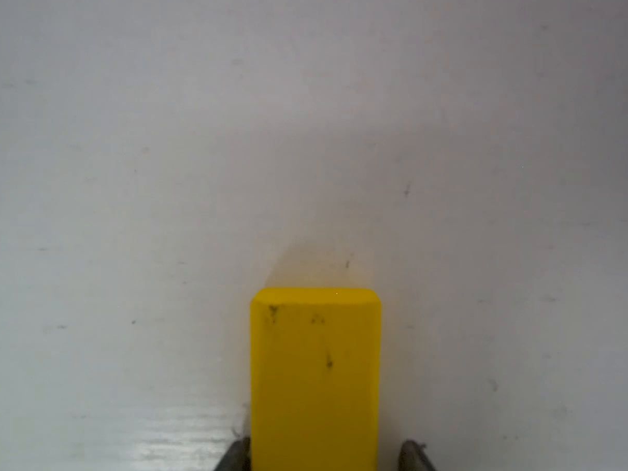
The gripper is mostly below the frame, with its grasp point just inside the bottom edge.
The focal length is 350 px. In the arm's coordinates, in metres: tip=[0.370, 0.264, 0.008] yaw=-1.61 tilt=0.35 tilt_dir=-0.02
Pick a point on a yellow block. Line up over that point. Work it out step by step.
Yellow block: pixel (315, 382)
Going straight down, the gripper lands at: (334, 464)
Gap right in the picture ≈ -0.005 m
Gap up in the picture ≈ 0.028 m
Picture right, in the arm's axes = (cos(yaw), sin(yaw)) = (cos(-1.61), sin(-1.61)) = (-0.039, -0.999)
Picture up, in the arm's axes = (-sin(yaw), cos(yaw)) = (0.999, -0.039)
Move = gap right * picture right + gap up * picture up = -0.005 * (-0.039, -0.999) + 0.028 * (0.999, -0.039) = (0.028, 0.004) m
New position = tip + move = (0.370, 0.264) + (0.028, 0.004) = (0.398, 0.268) m
Length of the move = sqrt(0.028^2 + 0.004^2) = 0.028 m
Lined up already (within 0.02 m)? 0.028 >= 0.02, so no
